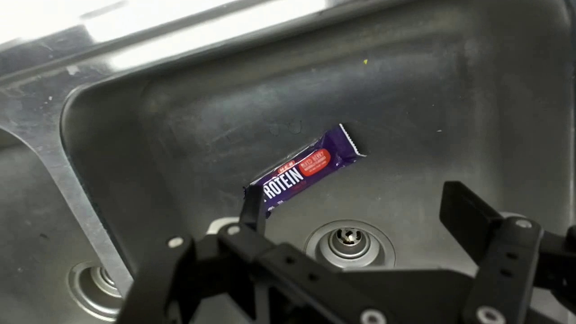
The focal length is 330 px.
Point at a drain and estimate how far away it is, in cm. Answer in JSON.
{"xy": [347, 244], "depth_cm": 44.0}
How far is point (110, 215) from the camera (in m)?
0.290
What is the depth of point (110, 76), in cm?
23.1
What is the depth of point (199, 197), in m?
0.403
